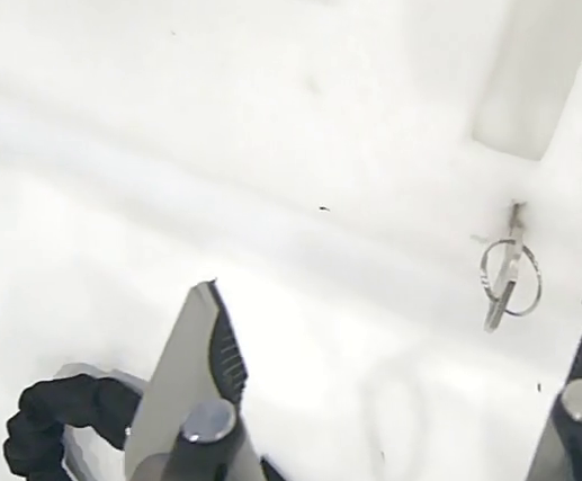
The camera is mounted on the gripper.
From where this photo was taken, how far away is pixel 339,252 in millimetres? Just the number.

217

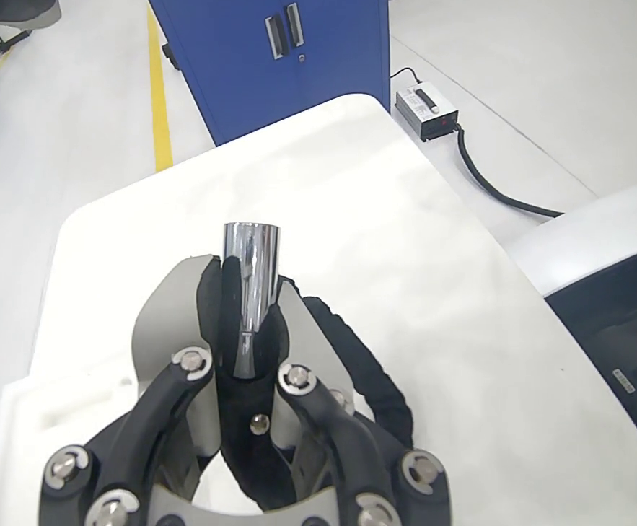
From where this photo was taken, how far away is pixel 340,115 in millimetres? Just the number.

591

